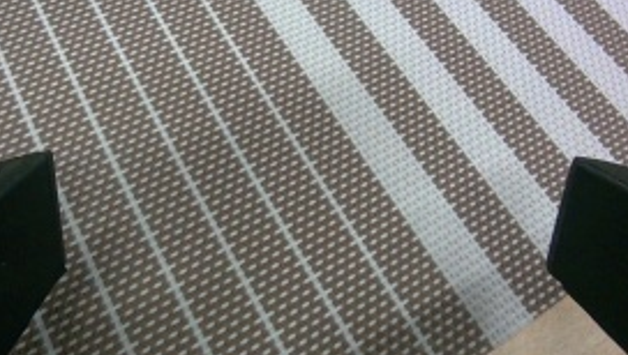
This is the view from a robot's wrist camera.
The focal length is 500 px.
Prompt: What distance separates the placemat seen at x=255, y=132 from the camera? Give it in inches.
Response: It's roughly 4.5 inches from the lens.

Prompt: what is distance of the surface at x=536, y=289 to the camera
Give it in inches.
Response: Somewhere near 4.5 inches.

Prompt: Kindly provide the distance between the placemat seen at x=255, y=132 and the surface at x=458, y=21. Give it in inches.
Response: 2.6 inches or so.

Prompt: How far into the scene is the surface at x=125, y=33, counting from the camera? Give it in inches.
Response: Approximately 4.7 inches.

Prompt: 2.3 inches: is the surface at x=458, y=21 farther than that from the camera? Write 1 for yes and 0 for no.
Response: 1

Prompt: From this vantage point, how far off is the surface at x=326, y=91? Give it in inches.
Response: 4.8 inches from the camera.

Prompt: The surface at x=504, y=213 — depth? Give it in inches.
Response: Roughly 4.7 inches from the viewpoint.

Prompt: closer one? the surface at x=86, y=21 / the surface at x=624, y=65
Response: It's the surface at x=86, y=21.

